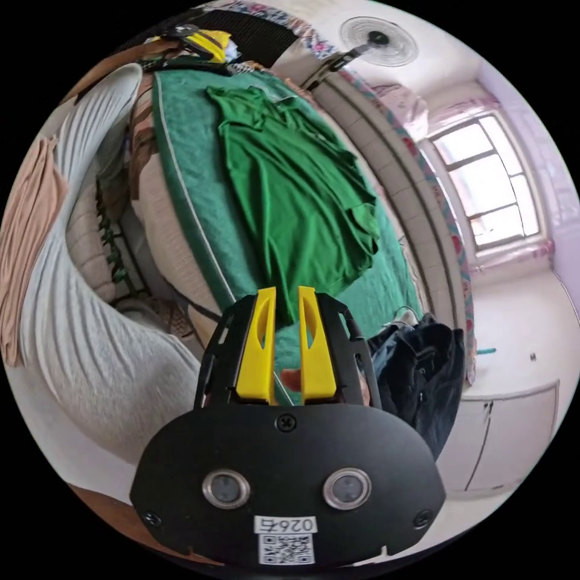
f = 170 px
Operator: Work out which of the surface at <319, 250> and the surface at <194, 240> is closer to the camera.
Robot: The surface at <194, 240> is closer.
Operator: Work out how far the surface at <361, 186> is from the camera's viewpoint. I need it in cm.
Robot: 61.7 cm.
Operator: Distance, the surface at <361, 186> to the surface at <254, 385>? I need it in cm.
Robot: Straight line: 80.9 cm.
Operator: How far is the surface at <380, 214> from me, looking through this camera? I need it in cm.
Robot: Looks like 69.2 cm.
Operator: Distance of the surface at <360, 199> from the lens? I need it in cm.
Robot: Around 60.6 cm.
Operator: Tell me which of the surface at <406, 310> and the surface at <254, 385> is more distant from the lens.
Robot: I'd go with the surface at <406, 310>.
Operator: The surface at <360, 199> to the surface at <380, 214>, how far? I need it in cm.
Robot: My estimate is 16.4 cm.
